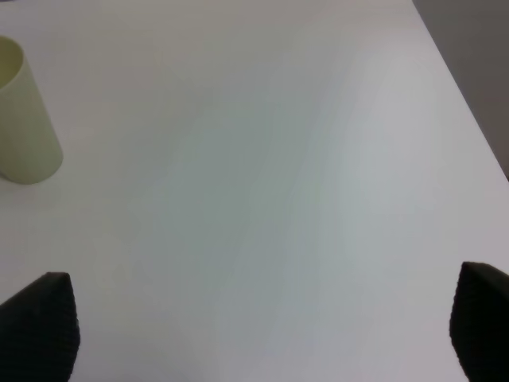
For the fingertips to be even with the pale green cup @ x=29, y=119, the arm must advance 28.4 centimeters.
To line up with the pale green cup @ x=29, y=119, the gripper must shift left.
